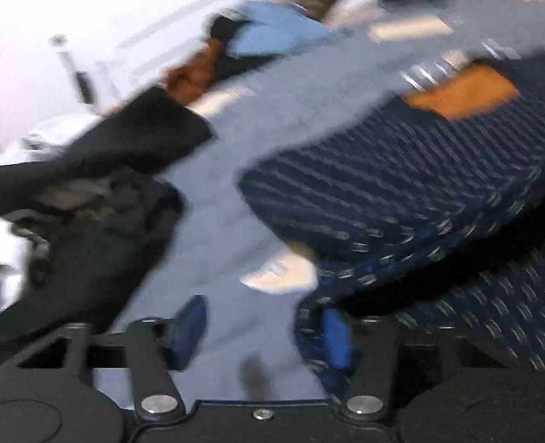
### In terms of depth, which comes first from the camera: the spot at (486, 118) or the spot at (351, 303)?
(A) the spot at (351, 303) (B) the spot at (486, 118)
(A)

### How much distance separates the camera from the spot at (476, 290)?
(A) 5.2 centimeters (B) 14.8 centimeters (C) 8.8 centimeters
(B)

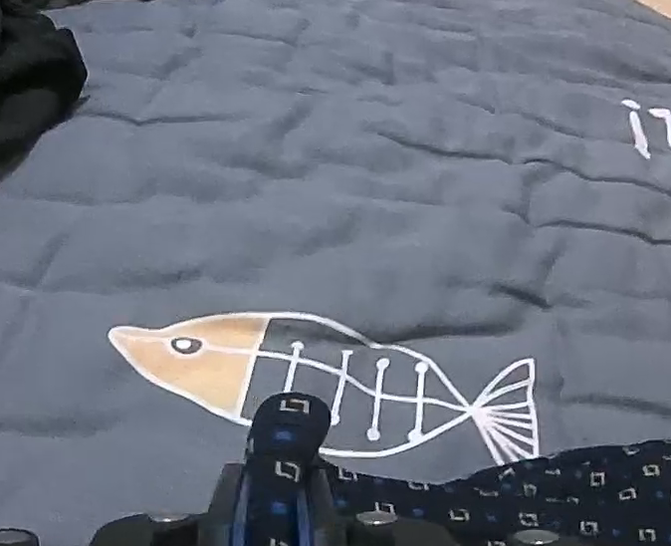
### In terms of depth, which comes first from the camera: the spot at (369, 391) or the spot at (151, 136)?
(A) the spot at (151, 136) (B) the spot at (369, 391)
(B)

### How much distance separates the camera from the spot at (1, 169)?
(A) 19.2 centimeters (B) 28.8 centimeters
(B)

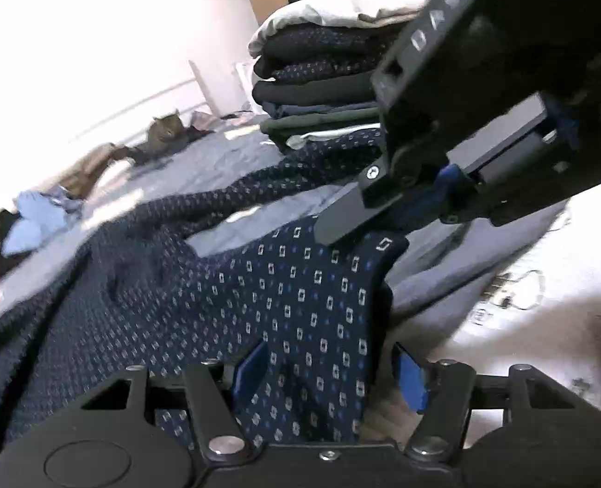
### In terms of depth, which comes first from the camera: the spot at (494, 208) or the spot at (234, 47)?
(A) the spot at (494, 208) (B) the spot at (234, 47)
(A)

### How much distance separates the camera from the spot at (78, 465)?
(A) 4.5 centimeters (B) 9.7 centimeters (C) 20.6 centimeters (D) 2.1 centimeters
(A)

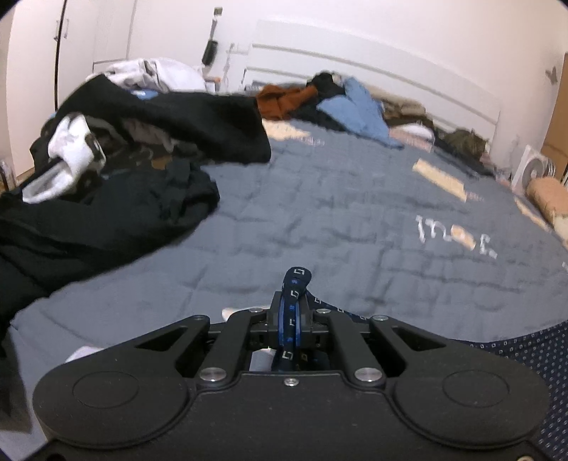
### In terms of depth, which comes first from the camera: the spot at (457, 91) or the spot at (425, 274)?
(A) the spot at (457, 91) (B) the spot at (425, 274)
(B)

### How much distance separates the camera from the spot at (240, 255)?
(A) 16.3 centimeters (B) 27.3 centimeters
(B)

